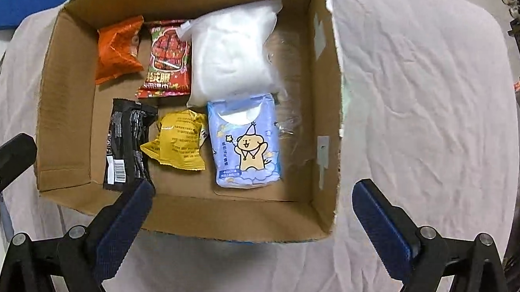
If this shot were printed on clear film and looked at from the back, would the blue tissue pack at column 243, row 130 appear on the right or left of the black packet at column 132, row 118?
left
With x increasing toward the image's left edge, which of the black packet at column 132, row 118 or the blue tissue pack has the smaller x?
the blue tissue pack
